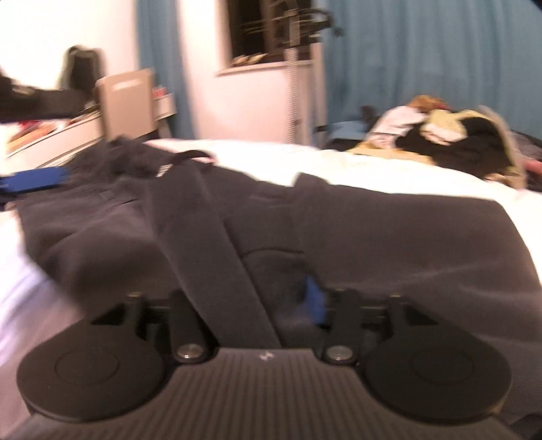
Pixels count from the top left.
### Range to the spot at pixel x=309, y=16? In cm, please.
81.8 centimetres from the camera.

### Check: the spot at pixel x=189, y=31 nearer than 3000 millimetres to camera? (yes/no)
yes

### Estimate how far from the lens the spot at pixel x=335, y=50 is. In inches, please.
Roughly 41.2 inches from the viewpoint.

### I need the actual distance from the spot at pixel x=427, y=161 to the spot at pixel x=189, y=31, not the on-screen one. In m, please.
Estimated: 1.661 metres.

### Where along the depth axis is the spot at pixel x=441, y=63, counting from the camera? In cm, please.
Somewhere near 85.4 centimetres.

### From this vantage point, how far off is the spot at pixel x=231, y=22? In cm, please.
It's 131.8 centimetres away.

